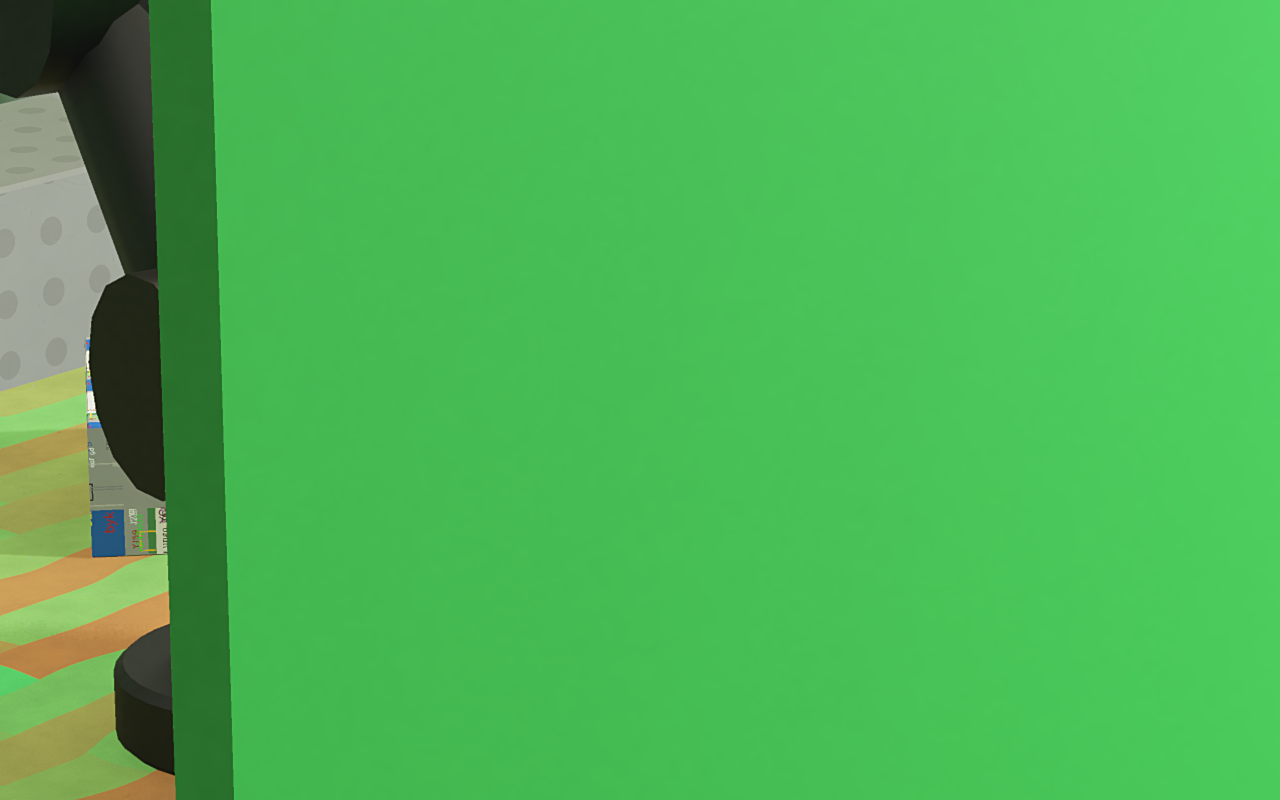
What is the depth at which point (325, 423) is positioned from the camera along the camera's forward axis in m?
0.93

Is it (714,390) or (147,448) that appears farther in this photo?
(147,448)

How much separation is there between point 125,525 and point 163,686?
0.27 meters

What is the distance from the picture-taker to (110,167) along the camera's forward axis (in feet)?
5.28

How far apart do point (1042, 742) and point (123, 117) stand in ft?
1.84

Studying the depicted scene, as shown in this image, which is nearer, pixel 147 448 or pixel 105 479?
pixel 147 448

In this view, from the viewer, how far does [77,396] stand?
2126 millimetres

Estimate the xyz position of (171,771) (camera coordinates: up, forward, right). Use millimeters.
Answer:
(-154, 1612, -194)

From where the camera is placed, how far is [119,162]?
5.269 ft

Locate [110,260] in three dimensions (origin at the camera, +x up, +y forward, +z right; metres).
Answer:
(0.115, 3.205, -0.436)

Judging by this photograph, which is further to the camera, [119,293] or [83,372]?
[83,372]

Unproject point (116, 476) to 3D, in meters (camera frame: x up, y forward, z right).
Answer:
(-0.037, 1.863, -0.251)

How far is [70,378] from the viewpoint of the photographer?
2159mm

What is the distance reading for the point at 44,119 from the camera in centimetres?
332.8

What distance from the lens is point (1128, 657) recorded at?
1.25m

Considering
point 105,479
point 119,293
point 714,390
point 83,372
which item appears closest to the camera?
point 714,390

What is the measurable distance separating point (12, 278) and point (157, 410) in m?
1.58

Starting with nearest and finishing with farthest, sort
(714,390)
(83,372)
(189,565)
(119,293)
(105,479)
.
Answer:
(189,565) < (714,390) < (119,293) < (105,479) < (83,372)

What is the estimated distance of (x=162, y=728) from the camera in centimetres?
160.8

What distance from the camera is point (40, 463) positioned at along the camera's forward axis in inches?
79.28

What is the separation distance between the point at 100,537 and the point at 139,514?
0.072ft

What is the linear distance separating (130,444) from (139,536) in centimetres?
27.6

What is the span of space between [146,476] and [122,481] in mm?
271
